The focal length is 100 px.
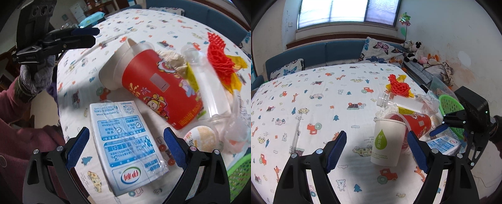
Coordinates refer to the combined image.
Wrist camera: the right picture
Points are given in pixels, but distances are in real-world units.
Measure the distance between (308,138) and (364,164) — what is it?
14.9cm

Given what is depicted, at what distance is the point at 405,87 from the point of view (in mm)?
293

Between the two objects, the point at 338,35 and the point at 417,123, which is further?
the point at 338,35

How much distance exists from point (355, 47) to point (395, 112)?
3.823 feet

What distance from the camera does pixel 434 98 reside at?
297 mm

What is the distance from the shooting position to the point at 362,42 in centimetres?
101.5

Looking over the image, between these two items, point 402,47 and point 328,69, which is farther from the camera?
point 402,47

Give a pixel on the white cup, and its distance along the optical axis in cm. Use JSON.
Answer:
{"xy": [387, 142], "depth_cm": 15.4}

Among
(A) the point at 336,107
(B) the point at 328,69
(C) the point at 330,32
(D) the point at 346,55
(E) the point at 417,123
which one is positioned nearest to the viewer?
(E) the point at 417,123

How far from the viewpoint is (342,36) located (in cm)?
107.9

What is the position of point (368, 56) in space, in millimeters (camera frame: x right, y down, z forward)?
(-91, -608, 1059)

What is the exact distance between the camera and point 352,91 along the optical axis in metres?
0.336

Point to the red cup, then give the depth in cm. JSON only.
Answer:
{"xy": [417, 124], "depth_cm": 18.3}

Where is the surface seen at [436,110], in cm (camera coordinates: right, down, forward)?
(19.4, 1.2, 26.7)

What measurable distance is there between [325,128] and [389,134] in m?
0.166

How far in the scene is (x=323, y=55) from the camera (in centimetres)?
93.9

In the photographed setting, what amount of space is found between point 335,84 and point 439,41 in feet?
4.417

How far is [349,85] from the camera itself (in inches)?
14.11

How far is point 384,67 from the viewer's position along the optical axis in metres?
0.539
